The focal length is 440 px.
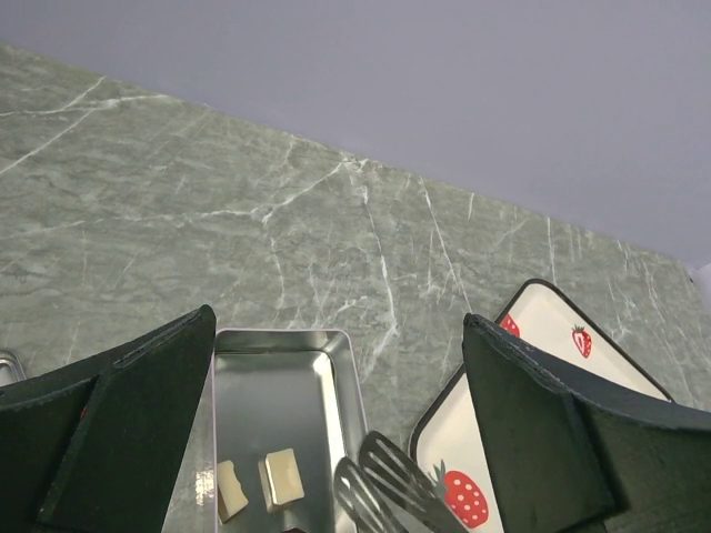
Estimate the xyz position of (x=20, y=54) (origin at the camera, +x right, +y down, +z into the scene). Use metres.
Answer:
(-0.360, -0.232, 0.466)

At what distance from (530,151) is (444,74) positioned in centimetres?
18.2

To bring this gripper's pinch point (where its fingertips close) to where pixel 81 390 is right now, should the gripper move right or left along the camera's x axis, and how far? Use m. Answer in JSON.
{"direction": "left", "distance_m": 0.045}

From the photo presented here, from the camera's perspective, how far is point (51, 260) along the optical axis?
360mm

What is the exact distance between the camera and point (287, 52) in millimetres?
487

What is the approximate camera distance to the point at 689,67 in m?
0.508

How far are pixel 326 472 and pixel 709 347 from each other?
688 millimetres

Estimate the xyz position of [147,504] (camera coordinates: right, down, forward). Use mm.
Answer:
(-49, 56, 103)

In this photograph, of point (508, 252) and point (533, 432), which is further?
point (508, 252)

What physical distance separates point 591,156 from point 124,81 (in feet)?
2.040

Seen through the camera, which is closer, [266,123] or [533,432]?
[533,432]

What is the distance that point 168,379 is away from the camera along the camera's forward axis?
11.4 cm

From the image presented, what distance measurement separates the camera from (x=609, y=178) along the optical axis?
65.2 cm

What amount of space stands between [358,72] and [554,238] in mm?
403

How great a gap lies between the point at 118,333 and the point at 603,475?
365 millimetres

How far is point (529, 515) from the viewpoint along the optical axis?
0.092 meters

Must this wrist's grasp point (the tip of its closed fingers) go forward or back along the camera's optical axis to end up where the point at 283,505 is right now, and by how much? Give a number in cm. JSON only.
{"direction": "forward", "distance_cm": 16.8}

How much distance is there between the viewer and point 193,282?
15.76 inches

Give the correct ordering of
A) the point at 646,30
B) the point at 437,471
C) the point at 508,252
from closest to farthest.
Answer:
the point at 437,471 < the point at 646,30 < the point at 508,252

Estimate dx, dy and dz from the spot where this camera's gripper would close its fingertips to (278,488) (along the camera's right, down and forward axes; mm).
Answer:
(-49, 142, 167)

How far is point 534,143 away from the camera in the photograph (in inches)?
23.50

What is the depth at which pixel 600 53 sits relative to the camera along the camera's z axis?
0.493 metres

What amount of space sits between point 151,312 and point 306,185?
0.239 m

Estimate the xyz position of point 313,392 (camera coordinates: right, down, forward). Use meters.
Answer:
(-0.035, 0.109, 0.385)

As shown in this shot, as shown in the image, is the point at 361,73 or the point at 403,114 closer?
the point at 361,73

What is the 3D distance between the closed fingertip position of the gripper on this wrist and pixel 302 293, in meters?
0.296

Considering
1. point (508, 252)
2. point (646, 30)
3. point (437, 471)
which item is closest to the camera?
point (437, 471)
